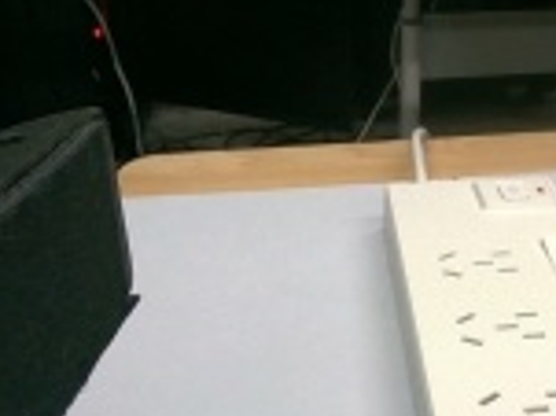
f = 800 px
When you look at this picture and think about how far things are from the camera, which would you say is nearer, the spot at pixel (307, 1) or the spot at pixel (263, 241)? the spot at pixel (263, 241)
distance the spot at pixel (395, 38) and the spot at pixel (307, 1)
I need it in m. 0.24 m
Could you check if the spot at pixel (127, 57) is closer to the camera than 1 m? no
What distance separates the spot at pixel (248, 64) from the spot at pixel (127, 57) in m? 0.30 m
From where this photo was taken, how far away is the spot at pixel (248, 64) in m? 2.01 m
How far into the scene is the spot at pixel (513, 34), counting from the camera in m? 1.81 m
